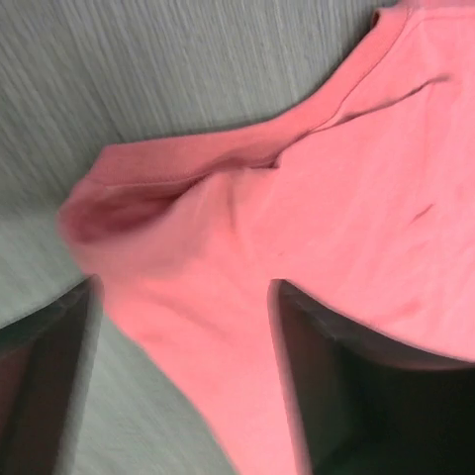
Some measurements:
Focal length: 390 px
Measured against the claw, the garment at pixel (368, 197) lies right.
In this image, the depth of the garment at pixel (368, 197) is roughly 26.2 cm.
